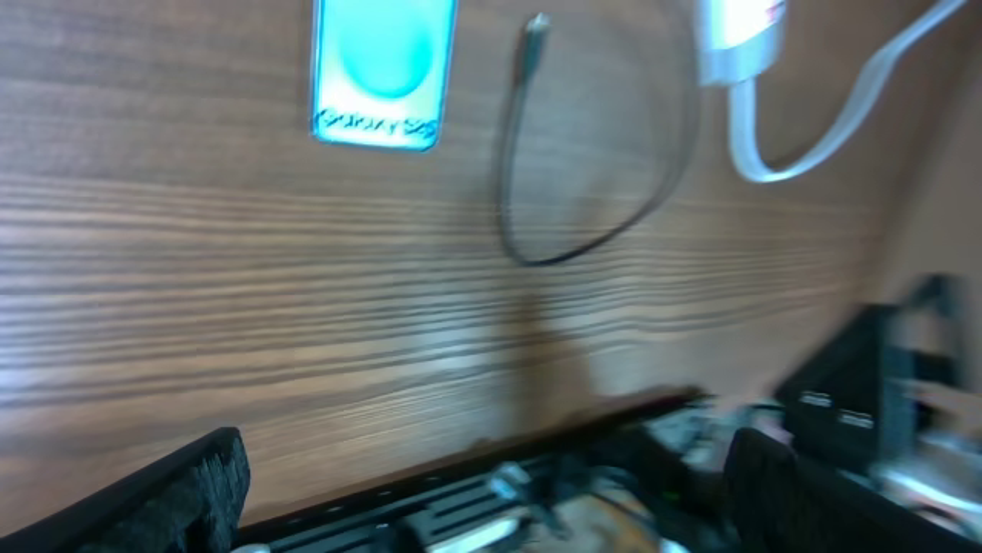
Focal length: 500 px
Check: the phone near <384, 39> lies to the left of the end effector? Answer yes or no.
Yes
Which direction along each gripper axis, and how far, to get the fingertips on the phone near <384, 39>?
2.2 inches to the left; 2.8 inches up; 8.4 inches forward
